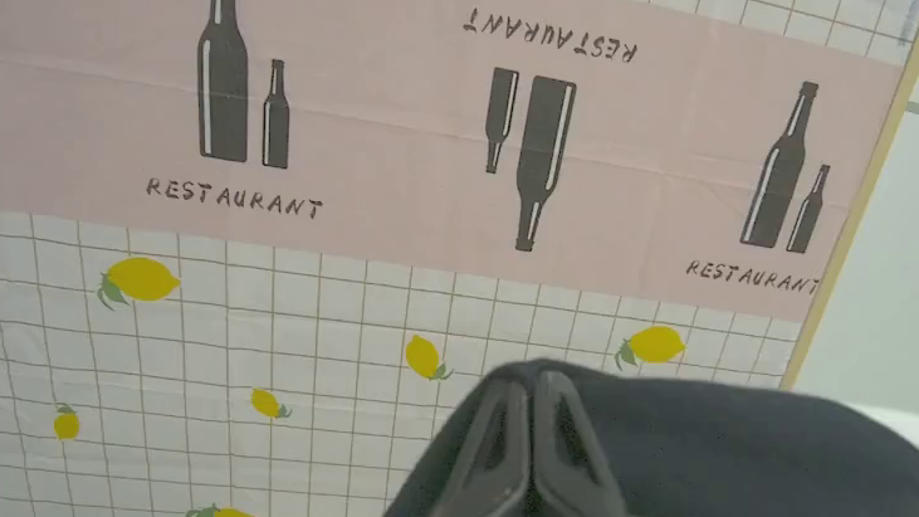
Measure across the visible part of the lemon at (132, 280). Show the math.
Actual size ≈ 8.1 cm
Edge pixels: (99, 287), (171, 273)
Apparent size = √((171 - 99)² + (287 - 273)²) = 73 px
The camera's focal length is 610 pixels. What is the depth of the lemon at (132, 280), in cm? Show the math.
Depth = focal length · actual size / apparent size = 610 · 8.1 / 73 = 67.7 cm
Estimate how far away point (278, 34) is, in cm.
57.9
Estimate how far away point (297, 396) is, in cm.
74.6
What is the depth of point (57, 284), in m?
0.656
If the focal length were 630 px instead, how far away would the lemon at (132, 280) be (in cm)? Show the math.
Depth = focal length · actual size / apparent size = 630 · 8.1 / 73 = 69.9 cm
